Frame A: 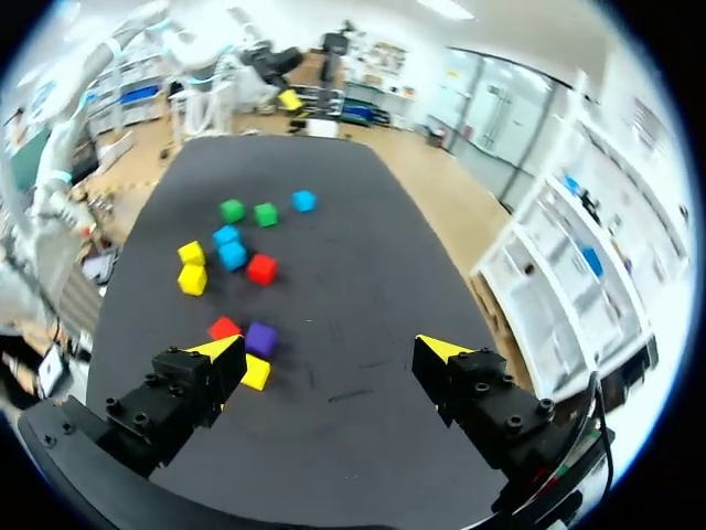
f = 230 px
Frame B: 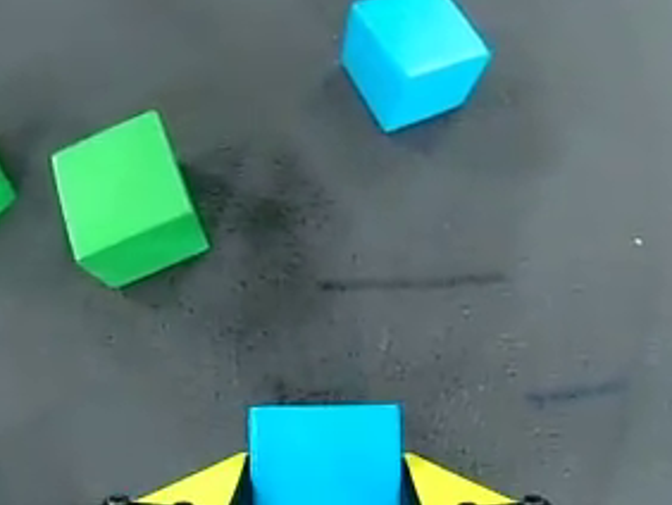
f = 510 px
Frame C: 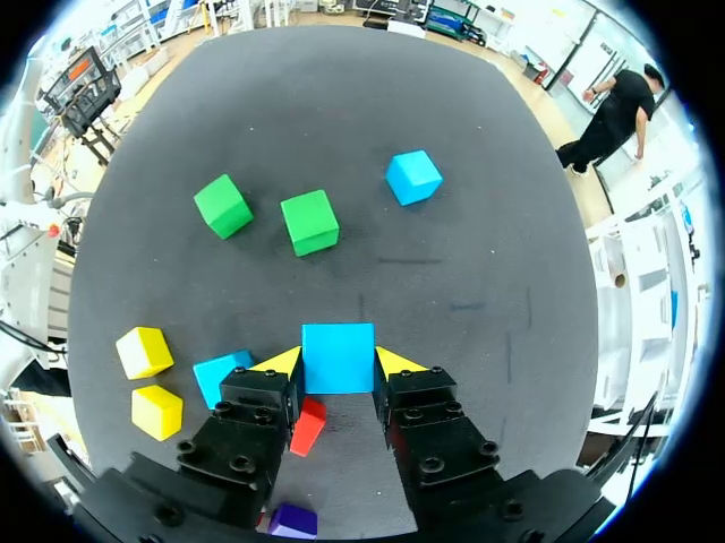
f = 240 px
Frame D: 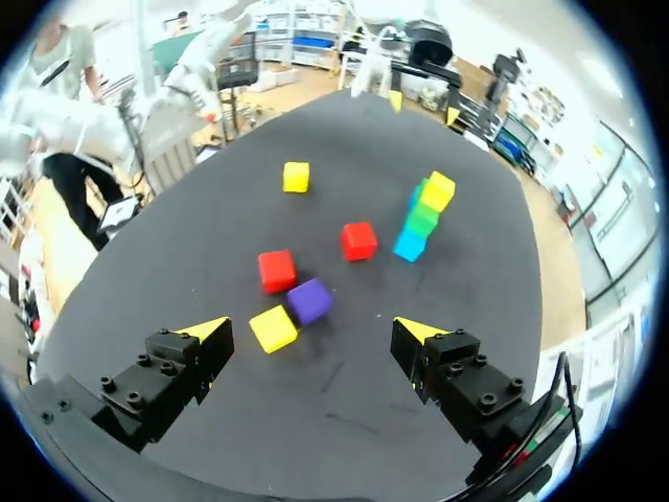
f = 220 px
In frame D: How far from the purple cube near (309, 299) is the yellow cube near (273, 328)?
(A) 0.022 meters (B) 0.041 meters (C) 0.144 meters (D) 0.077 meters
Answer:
(B)
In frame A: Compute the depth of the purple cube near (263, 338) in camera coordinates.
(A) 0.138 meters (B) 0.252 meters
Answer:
(B)
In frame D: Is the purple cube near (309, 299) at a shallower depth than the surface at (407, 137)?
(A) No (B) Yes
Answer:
(B)
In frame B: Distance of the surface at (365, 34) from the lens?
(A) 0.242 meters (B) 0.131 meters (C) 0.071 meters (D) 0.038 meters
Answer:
(B)
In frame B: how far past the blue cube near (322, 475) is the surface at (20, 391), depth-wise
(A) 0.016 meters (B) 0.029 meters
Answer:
(B)
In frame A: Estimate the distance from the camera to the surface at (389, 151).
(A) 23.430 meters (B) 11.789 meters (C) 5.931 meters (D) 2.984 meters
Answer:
(D)
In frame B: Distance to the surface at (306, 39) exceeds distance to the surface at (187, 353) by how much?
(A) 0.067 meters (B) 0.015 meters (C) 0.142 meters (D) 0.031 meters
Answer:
(D)
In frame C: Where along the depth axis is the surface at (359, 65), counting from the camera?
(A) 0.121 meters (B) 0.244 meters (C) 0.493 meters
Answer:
(B)
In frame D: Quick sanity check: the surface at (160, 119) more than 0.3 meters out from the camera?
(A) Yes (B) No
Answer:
(A)
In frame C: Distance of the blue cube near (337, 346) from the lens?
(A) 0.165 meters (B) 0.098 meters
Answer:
(B)
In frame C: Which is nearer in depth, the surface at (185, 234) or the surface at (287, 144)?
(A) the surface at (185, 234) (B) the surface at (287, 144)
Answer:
(A)
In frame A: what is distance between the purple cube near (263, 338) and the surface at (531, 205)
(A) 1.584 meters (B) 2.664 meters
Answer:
(A)
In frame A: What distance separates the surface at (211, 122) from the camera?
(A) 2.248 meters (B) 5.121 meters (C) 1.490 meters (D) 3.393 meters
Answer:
(A)
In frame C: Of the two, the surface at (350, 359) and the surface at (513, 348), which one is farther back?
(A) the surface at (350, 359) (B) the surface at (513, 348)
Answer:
(B)
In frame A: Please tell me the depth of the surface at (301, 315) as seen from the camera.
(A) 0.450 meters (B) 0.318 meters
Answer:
(B)
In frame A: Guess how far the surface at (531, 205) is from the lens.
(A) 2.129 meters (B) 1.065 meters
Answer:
(B)
